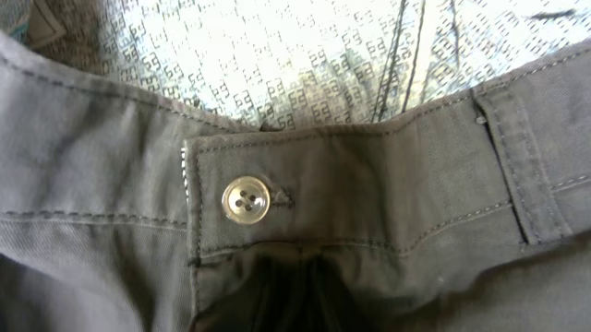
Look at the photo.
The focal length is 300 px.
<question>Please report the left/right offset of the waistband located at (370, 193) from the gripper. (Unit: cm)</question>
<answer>2.5 right</answer>
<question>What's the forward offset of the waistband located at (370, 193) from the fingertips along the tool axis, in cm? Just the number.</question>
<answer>1.2</answer>
